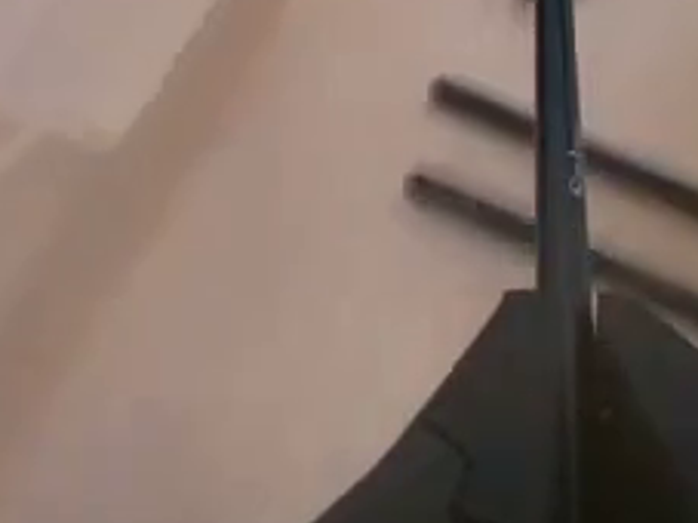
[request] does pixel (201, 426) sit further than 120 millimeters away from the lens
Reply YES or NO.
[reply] YES.
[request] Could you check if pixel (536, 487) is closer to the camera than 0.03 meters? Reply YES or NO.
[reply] NO.
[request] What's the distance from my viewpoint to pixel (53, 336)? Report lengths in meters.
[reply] ~0.17 meters.
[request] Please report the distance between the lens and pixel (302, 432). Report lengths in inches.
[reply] ~6 inches.
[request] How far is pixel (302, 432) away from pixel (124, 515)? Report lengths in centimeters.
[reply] ~3 centimeters.
